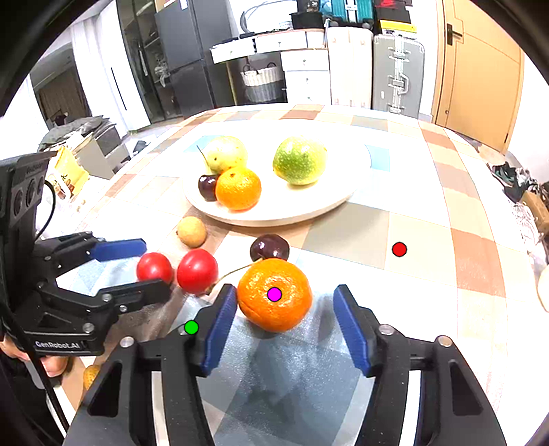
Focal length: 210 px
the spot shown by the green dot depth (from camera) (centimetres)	7.6
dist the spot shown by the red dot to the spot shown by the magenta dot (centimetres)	12.7
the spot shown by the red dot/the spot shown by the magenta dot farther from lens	spot shown by the red dot
